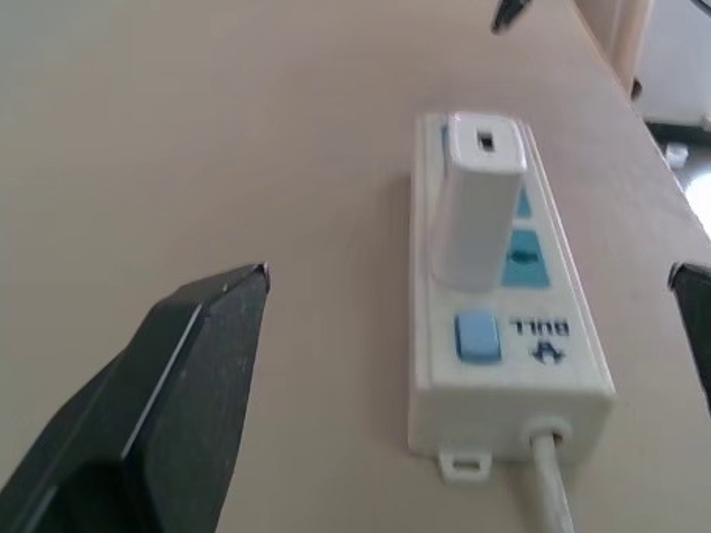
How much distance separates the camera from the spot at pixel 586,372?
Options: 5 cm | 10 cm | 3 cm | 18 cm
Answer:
18 cm
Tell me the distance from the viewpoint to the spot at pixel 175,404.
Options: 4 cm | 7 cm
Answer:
7 cm
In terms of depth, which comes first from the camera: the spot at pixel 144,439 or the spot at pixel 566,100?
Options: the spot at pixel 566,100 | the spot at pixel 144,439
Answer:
the spot at pixel 144,439
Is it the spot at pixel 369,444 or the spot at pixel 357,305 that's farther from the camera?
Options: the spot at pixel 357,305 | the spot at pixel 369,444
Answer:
the spot at pixel 357,305
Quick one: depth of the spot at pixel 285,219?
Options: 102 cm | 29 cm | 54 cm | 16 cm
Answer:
29 cm
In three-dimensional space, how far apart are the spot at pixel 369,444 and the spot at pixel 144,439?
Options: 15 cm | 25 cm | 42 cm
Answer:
15 cm
